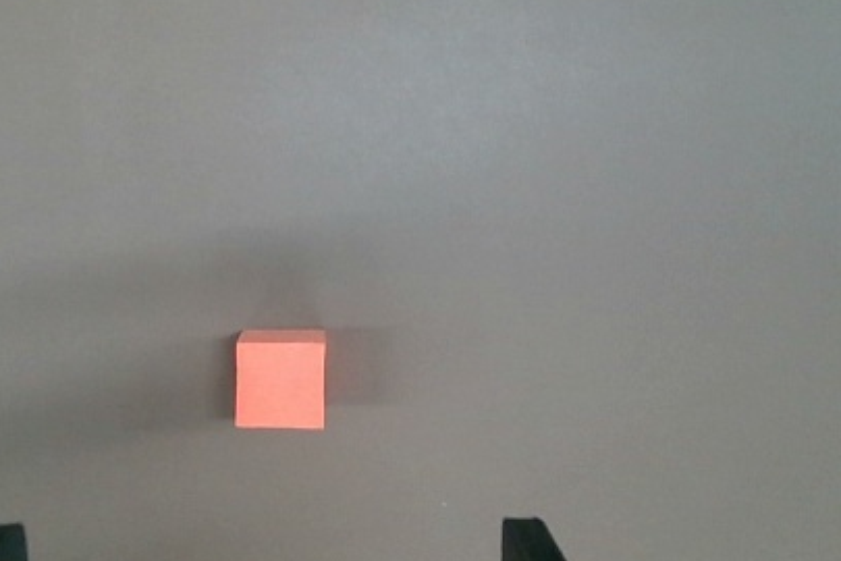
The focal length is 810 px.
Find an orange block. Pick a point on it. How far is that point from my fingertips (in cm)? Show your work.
Where the fingertips would meet: at (265, 535), depth ≈ 16.4 cm
Orange block: at (283, 377), depth ≈ 55.7 cm
Ahead = object depth - fingertip depth = 55.7 - 16.4 = 39.3 cm
Right of the fingertips ≈ -1.4 cm
Down from the fingertips ≈ 3.3 cm
Total distance = sqrt(ahead^2 + right^2 + down^2) = sqrt(39.3^2 + (-1.4)^2 + 3.3^2) = 39.5 cm
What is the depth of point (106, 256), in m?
0.610
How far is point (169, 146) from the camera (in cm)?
60.2
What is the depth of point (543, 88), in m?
0.599
